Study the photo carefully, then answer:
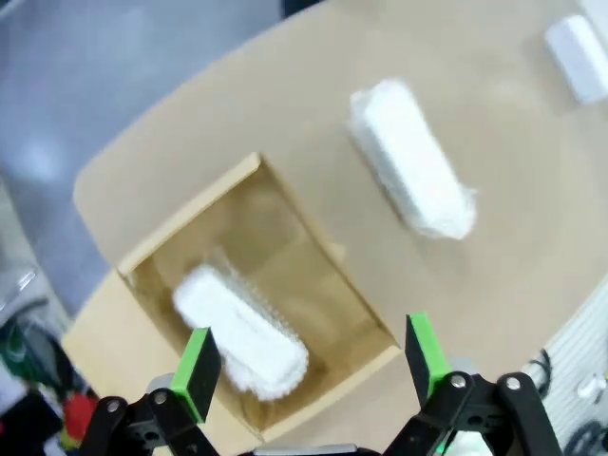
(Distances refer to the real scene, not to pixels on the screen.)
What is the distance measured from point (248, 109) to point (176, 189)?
5.09 inches

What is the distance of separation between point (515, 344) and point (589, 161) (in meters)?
0.319

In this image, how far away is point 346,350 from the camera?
1.291 feet

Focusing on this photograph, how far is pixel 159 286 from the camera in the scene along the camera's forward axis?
376mm

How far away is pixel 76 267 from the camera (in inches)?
49.98

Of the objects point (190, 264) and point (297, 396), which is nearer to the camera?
point (297, 396)

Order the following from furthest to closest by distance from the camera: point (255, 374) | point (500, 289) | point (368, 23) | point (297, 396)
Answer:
point (500, 289)
point (368, 23)
point (297, 396)
point (255, 374)

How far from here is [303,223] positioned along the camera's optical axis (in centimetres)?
40.3

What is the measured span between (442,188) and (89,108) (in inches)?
59.62

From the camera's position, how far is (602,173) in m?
0.419

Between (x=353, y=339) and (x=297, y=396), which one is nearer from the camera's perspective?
(x=297, y=396)

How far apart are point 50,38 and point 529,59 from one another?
6.593 ft

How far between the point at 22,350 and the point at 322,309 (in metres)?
1.458

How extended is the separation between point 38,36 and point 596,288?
238.7cm

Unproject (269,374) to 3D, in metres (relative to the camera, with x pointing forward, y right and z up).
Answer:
(0.327, -0.038, -0.142)

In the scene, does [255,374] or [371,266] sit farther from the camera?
[371,266]

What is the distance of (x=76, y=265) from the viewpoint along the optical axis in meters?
1.269

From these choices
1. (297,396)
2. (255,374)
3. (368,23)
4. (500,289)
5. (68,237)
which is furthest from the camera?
(68,237)

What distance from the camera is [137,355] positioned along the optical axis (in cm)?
33.4

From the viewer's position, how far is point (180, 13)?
4.091ft

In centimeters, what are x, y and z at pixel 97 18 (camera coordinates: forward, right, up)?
(123.0, -102.7, 105.6)

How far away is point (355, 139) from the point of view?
15.72 inches

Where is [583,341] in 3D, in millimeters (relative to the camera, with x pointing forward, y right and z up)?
(580, 636, -247)
